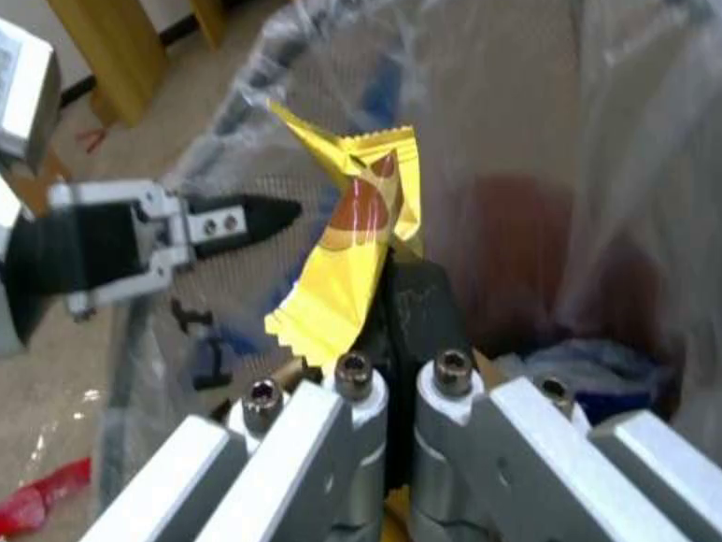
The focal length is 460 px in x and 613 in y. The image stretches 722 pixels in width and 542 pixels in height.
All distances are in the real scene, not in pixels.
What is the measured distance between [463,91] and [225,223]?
0.401 ft

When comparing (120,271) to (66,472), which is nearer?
(120,271)

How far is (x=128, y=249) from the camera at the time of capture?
7.16 inches

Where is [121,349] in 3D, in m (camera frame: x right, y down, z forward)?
(-0.102, 0.025, 0.188)

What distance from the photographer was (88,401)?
92.0 cm

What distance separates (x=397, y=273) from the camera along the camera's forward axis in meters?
0.120

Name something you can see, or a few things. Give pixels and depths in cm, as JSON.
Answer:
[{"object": "red wrapper", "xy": [23, 512], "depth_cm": 79.4}, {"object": "liner", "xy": [631, 152], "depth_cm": 16.8}]

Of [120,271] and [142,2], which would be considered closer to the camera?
[120,271]

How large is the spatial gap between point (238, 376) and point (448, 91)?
15.8cm

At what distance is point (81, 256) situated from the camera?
168 millimetres

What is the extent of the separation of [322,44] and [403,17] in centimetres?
3.9

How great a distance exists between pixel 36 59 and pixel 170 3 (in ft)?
6.413

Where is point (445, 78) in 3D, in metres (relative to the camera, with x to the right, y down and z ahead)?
(0.038, -0.065, 0.206)

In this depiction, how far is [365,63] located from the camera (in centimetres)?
21.1

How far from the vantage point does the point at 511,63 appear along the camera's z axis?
192 millimetres

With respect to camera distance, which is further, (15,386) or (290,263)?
(15,386)

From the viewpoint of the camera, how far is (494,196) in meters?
0.235

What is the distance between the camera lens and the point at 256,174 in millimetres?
228
